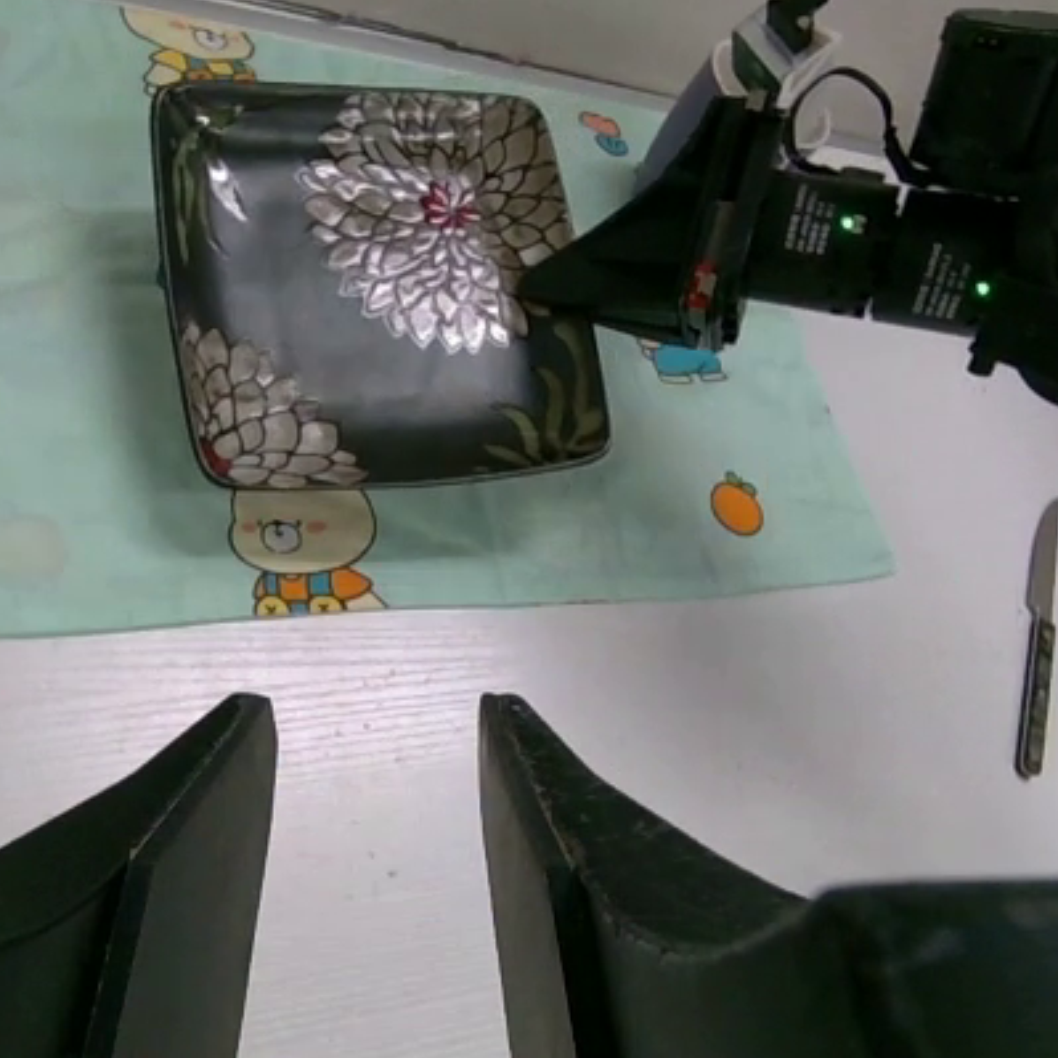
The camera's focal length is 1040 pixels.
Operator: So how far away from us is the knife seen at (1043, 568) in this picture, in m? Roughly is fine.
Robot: 0.68 meters
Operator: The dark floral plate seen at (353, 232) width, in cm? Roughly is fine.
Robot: 17 centimeters
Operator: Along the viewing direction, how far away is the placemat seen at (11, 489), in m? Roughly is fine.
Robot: 0.42 meters
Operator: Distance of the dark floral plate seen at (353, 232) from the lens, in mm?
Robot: 452 millimeters
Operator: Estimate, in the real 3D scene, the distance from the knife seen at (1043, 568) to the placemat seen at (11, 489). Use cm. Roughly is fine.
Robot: 63 centimeters
